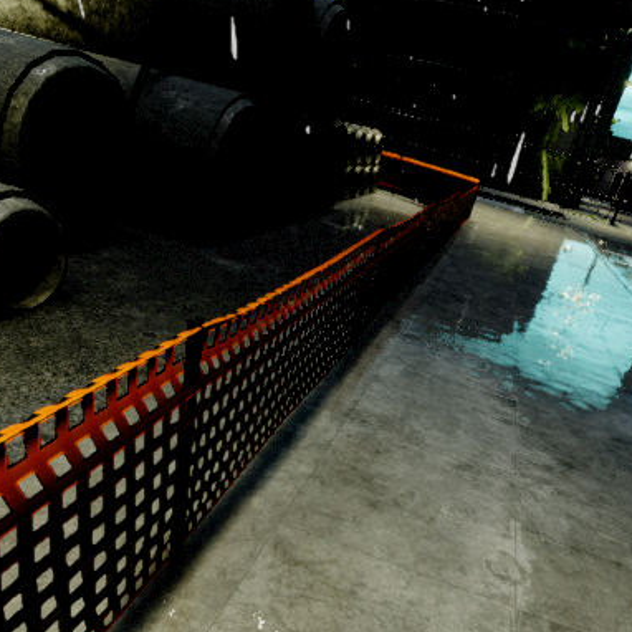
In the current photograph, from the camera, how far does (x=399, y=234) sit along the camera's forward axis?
5668 mm

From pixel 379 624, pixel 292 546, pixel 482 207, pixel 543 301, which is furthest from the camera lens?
pixel 482 207

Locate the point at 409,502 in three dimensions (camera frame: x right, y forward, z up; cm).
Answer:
(55, 294, -109)

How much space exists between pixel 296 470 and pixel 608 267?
13479 mm

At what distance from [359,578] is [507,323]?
5.20m

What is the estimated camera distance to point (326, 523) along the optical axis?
266 cm

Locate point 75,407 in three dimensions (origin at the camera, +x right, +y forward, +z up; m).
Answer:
(-1.53, 3.55, -0.61)

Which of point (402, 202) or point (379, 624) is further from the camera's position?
point (402, 202)

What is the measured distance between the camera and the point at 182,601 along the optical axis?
82.4 inches

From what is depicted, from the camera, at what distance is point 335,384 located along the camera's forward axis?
421 centimetres

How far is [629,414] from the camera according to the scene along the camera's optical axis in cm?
477

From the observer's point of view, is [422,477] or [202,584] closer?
[202,584]

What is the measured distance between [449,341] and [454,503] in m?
2.92

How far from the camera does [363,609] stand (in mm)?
2167

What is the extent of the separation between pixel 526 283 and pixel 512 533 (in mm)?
7445

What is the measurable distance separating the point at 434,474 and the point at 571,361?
11.5 ft

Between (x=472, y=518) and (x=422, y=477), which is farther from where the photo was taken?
(x=422, y=477)

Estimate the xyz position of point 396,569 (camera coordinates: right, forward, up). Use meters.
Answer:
(0.40, 2.42, -1.25)

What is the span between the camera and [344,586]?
228cm

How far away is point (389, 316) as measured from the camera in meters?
6.11

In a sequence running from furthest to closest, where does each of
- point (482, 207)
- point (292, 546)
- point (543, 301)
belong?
point (482, 207)
point (543, 301)
point (292, 546)

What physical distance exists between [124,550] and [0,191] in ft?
11.6

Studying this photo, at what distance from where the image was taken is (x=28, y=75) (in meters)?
5.55
